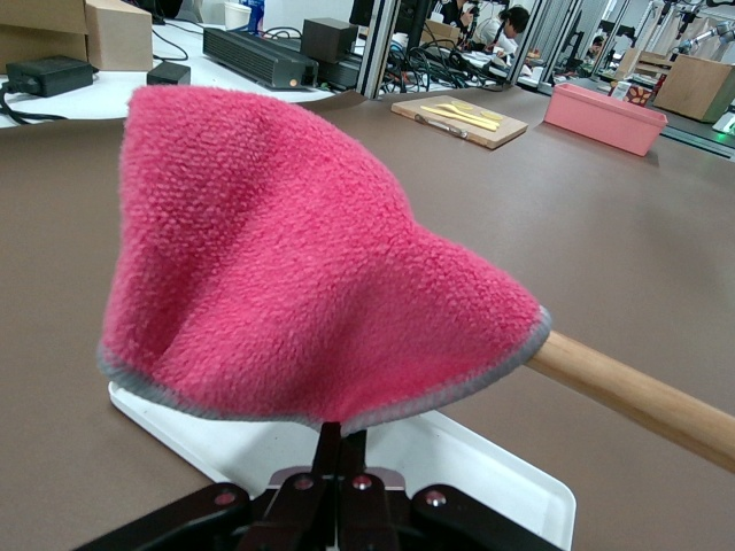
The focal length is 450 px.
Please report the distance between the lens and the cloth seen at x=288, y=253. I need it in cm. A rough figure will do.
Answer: The depth is 13 cm.
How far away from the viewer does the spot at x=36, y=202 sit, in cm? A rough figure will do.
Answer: I'd say 36 cm.
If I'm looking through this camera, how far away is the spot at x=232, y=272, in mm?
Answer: Depth: 132 mm.
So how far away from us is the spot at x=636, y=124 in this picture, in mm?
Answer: Estimated at 1199 mm.
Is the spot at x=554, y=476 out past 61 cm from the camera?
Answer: no
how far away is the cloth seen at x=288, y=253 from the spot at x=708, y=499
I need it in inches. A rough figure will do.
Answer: Estimated: 12 in.
